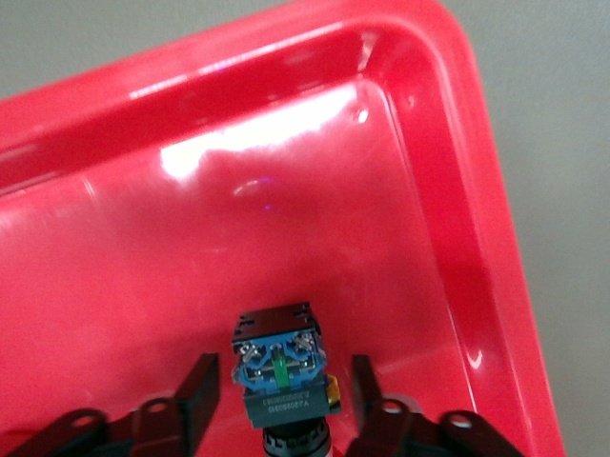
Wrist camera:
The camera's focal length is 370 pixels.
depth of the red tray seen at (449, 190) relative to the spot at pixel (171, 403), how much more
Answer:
~3.1 centimetres
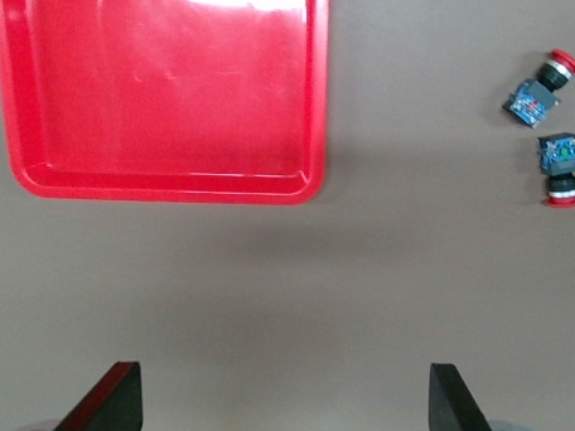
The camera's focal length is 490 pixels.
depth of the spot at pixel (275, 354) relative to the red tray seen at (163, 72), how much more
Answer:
~10.1 centimetres
